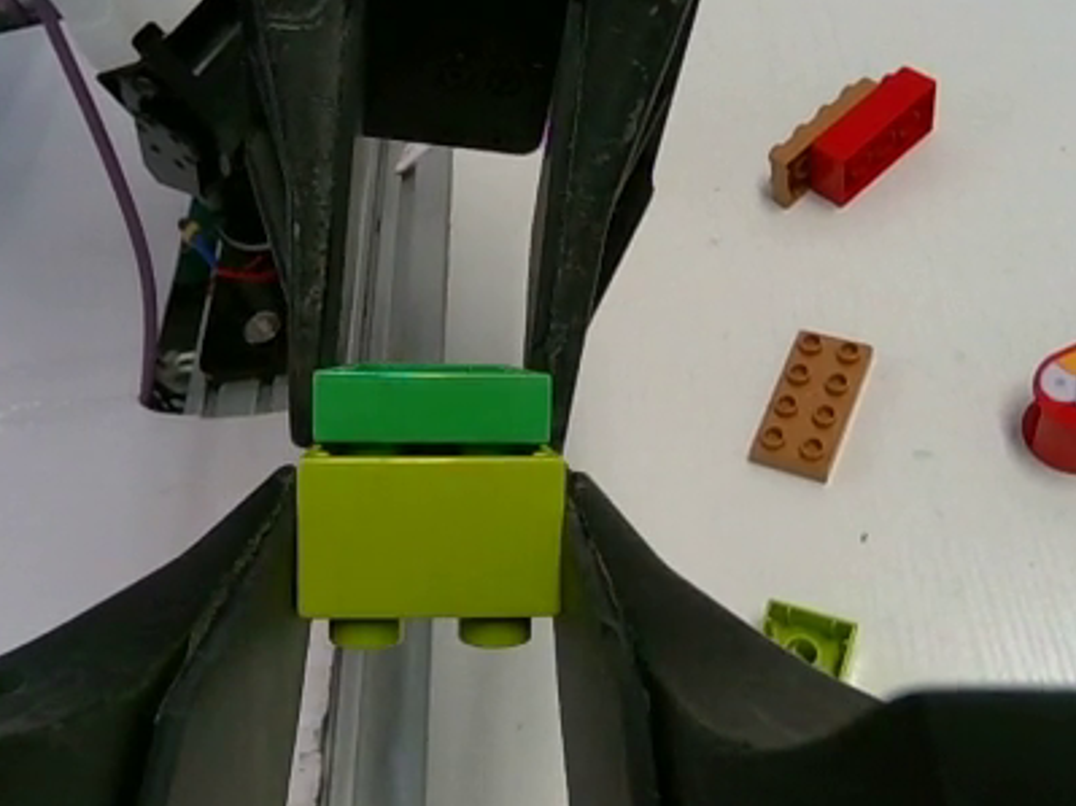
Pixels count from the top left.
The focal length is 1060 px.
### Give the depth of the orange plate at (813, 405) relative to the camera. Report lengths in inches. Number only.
17.2

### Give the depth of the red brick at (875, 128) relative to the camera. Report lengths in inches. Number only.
18.8

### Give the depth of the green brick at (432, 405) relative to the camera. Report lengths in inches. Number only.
5.4

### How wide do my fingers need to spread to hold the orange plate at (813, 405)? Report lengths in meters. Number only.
0.031

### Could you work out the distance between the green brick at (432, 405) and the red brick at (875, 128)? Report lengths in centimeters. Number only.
40.4

